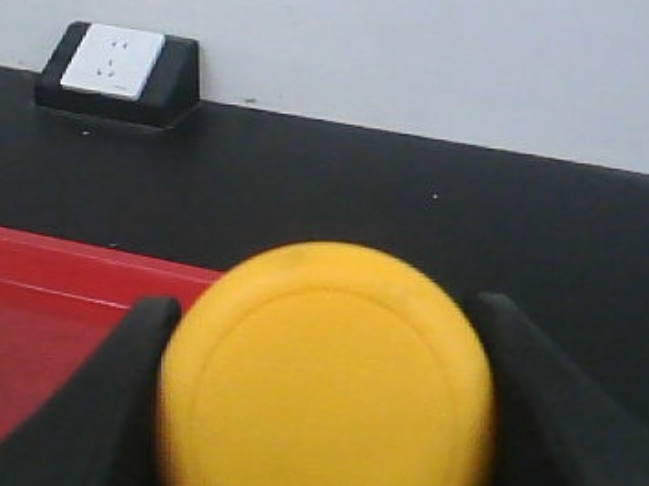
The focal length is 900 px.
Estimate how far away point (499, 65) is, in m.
0.88
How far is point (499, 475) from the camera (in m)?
0.10
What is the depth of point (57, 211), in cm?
74.5
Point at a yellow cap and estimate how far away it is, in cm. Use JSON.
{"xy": [327, 387], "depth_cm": 9.2}
